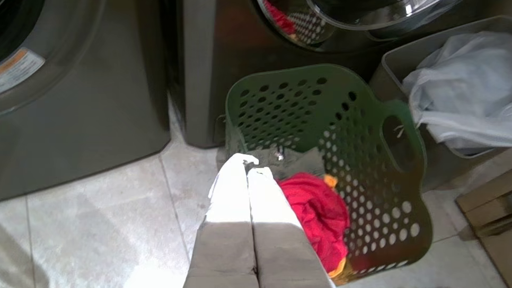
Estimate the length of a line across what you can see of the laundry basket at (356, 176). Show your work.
True size ~ 39.5 cm
Edges: (270, 72), (422, 256)
Size in the image = sqrt((422 - 270)**2 + (256 - 72)**2) = 239 px
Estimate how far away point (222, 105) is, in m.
0.735
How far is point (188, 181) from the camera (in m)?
0.859
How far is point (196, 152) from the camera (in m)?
0.894
